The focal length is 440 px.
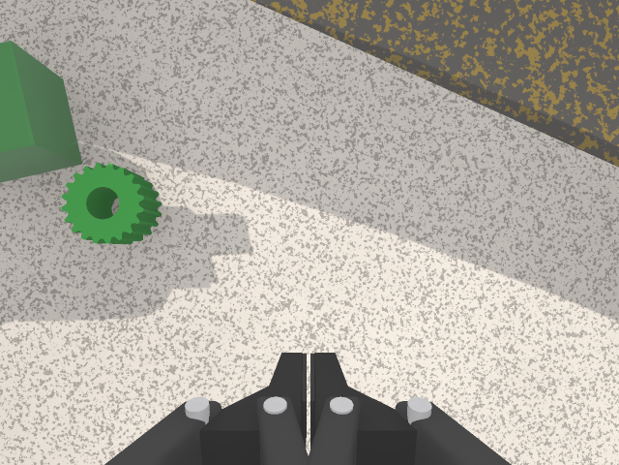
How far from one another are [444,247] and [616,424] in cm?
9.6

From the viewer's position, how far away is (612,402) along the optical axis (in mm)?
172

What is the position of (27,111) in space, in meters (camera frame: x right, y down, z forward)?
(-0.085, -0.036, 0.134)

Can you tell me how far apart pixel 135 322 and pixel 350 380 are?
8.3 centimetres

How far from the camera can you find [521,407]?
17.0cm

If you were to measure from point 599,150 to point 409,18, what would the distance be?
0.091m

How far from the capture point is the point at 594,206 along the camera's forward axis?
174 millimetres

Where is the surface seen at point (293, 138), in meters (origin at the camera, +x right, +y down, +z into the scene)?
(-0.006, -0.036, 0.170)

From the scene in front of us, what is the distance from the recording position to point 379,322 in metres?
0.169

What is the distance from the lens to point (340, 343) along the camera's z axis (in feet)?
0.551

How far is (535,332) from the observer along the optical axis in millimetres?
171

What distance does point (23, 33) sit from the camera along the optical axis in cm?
16.6

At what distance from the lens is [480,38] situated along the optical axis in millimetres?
175

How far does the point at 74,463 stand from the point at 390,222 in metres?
0.146

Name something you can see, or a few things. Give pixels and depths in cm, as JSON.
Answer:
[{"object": "gear", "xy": [100, 201], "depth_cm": 15.5}, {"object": "block", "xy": [33, 117], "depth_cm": 13.7}]

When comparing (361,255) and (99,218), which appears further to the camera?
(361,255)

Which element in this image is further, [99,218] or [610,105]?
[610,105]
